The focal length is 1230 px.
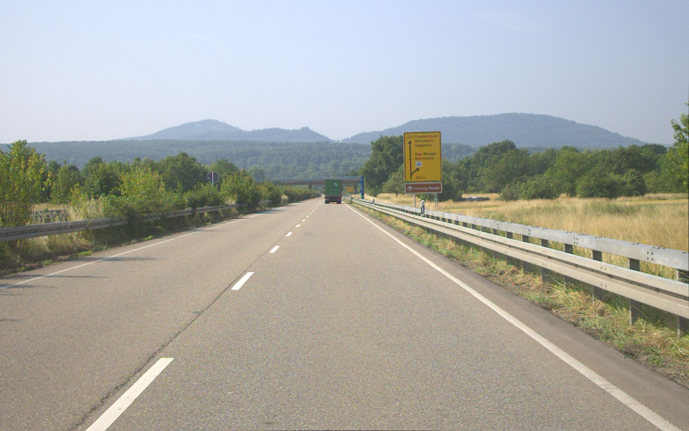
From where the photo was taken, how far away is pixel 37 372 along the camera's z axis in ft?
33.9

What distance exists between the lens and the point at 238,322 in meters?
14.5

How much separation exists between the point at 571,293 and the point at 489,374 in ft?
25.0

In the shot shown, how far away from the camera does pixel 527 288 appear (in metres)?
20.2

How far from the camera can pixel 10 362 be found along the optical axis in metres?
10.9

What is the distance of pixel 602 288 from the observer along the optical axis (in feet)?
53.7

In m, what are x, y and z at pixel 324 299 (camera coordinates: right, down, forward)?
(-0.24, 1.25, 17.45)

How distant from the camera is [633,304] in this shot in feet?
47.1

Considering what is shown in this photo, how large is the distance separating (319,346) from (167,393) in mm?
3022

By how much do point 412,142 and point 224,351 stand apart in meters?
66.5

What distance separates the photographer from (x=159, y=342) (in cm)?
1241

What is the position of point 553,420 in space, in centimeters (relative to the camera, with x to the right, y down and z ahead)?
(142, 139, 823)

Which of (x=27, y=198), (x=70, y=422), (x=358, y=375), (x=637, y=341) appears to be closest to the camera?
(x=70, y=422)

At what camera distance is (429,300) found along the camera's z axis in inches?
677

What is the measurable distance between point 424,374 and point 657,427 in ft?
8.72

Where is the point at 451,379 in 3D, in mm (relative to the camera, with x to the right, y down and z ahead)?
(899, 1375, 10144)

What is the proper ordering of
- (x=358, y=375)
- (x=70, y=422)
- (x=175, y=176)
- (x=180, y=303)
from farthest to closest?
(x=175, y=176), (x=180, y=303), (x=358, y=375), (x=70, y=422)

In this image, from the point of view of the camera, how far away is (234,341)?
12.6m

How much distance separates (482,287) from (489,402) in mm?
10186

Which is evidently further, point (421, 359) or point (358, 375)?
point (421, 359)

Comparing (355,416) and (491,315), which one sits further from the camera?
(491,315)

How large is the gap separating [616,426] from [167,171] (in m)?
41.7

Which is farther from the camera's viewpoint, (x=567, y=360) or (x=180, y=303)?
(x=180, y=303)
